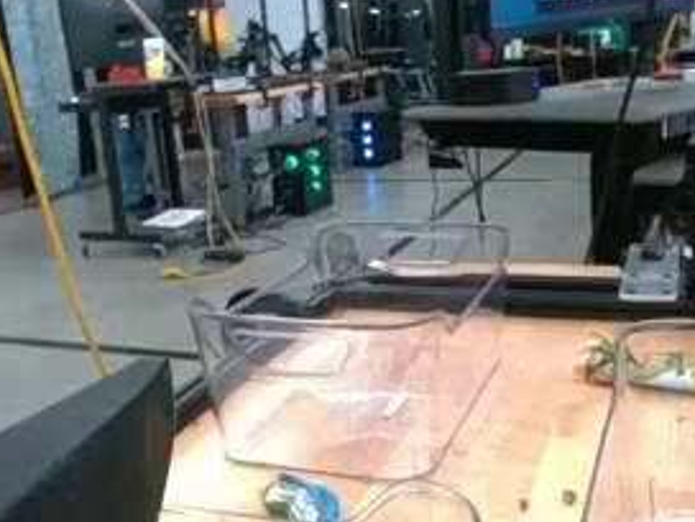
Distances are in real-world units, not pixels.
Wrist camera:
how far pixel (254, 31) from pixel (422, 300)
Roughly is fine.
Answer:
Best guess: 4.02 metres.
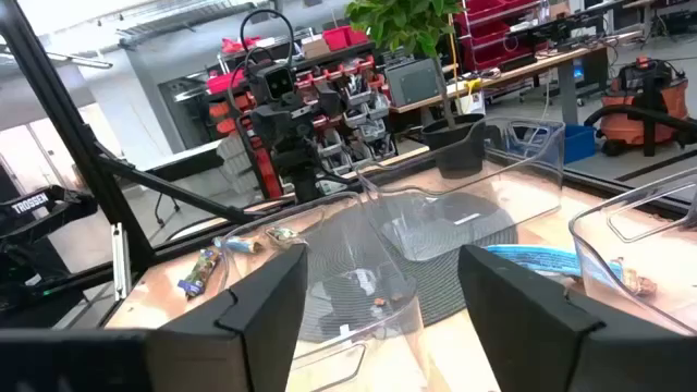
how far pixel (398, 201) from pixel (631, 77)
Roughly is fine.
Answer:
Best guess: 2.64 metres.
